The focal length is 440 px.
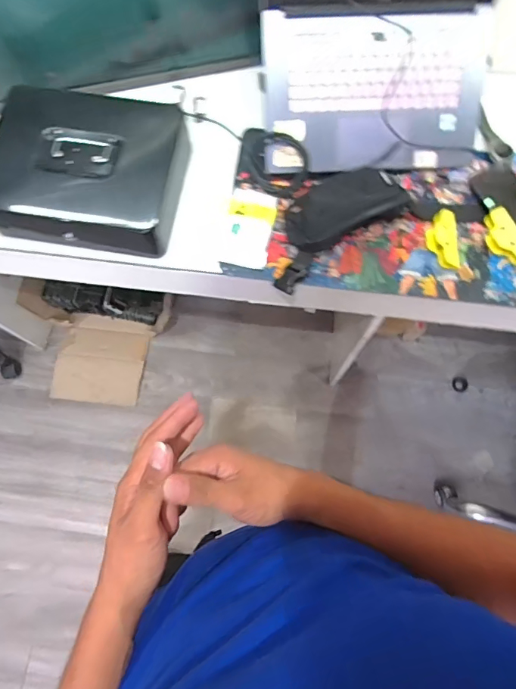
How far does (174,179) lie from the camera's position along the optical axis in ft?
2.340

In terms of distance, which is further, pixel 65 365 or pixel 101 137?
pixel 65 365

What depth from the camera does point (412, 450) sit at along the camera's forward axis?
1357mm

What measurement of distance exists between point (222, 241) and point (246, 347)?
77.3 centimetres

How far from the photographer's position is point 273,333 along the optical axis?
1493 millimetres

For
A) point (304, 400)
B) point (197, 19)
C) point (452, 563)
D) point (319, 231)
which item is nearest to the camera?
point (452, 563)

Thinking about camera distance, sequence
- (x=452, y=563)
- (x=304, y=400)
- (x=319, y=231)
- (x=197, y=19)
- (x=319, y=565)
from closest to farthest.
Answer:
(x=319, y=565) < (x=452, y=563) < (x=319, y=231) < (x=197, y=19) < (x=304, y=400)

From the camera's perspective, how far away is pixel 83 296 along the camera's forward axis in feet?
4.449

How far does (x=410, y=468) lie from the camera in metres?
1.345

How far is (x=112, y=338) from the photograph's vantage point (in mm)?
1423

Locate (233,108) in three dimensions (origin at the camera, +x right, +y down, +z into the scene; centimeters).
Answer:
(-4.4, -42.5, 78.7)

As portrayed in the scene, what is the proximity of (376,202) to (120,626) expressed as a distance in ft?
2.082

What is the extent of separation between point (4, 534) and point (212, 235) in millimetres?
1096

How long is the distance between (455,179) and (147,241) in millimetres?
537

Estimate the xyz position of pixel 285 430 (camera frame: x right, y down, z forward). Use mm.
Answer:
(88, 275, 1396)

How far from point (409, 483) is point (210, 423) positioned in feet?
2.106

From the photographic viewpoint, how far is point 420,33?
0.647m

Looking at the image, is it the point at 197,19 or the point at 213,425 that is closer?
the point at 197,19

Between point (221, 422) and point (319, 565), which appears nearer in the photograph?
point (319, 565)

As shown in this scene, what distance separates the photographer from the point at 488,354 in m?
1.455

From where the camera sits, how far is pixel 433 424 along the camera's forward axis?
4.686 feet

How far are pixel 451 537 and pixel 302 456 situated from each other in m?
1.021

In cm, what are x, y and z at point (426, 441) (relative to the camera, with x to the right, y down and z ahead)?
(54.8, 31.6, 142.1)
